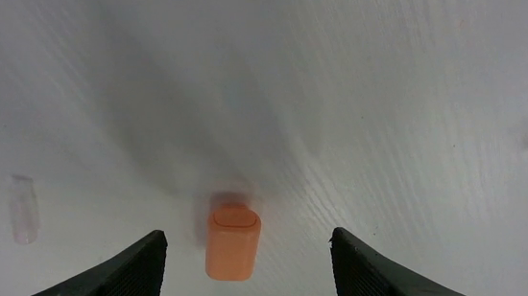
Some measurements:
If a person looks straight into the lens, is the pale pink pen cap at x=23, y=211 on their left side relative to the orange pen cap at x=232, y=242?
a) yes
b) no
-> b)
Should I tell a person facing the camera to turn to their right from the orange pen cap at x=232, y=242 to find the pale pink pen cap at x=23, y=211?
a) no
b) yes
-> b)
